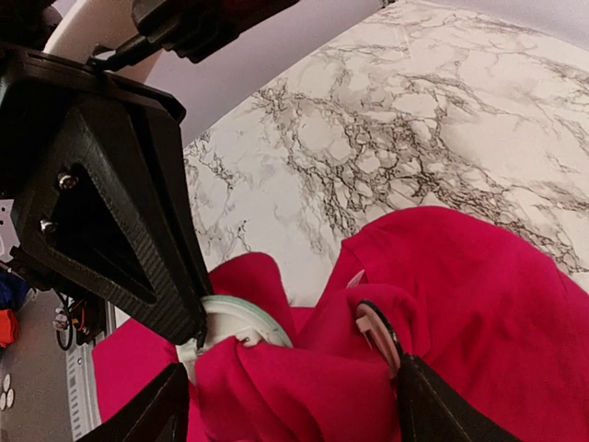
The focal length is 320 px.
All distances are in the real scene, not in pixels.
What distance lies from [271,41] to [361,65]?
0.721 ft

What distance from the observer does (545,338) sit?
14.7 cm

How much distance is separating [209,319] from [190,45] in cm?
8.8

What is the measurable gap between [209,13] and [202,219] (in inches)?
12.63

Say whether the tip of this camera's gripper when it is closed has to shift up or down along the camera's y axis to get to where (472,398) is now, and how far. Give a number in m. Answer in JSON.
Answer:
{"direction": "down", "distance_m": 0.062}

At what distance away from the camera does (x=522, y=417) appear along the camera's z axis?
12.9cm

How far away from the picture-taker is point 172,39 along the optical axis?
3.30 inches

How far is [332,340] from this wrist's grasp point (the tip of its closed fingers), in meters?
0.023

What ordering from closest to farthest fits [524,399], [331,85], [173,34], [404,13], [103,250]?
[173,34]
[103,250]
[524,399]
[331,85]
[404,13]

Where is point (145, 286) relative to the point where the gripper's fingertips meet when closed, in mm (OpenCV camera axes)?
(-48, -29, 3)

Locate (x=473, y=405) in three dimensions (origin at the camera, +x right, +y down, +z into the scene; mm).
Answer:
(117, 117, 151)

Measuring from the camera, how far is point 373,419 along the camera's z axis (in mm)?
83

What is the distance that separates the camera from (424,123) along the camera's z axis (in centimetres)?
30.1

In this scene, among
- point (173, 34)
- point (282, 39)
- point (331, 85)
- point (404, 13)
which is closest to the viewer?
point (173, 34)

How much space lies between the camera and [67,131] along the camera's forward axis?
0.078 metres

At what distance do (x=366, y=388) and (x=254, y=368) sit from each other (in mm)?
35

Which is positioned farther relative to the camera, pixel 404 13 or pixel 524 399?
pixel 404 13

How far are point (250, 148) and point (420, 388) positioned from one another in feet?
1.253

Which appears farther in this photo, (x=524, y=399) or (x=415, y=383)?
(x=524, y=399)

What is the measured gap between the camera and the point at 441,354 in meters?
0.174

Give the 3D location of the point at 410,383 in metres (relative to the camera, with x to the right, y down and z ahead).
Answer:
(0.038, 0.050, 0.082)

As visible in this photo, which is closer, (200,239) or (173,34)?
(173,34)

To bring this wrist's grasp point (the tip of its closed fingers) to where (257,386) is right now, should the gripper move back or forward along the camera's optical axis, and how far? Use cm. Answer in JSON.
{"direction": "back", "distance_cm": 1.7}

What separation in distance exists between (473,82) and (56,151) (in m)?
0.386

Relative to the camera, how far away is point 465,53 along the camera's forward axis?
12.95 inches

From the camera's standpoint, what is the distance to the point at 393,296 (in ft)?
0.495

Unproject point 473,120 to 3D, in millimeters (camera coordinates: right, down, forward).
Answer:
(189, -100, 273)
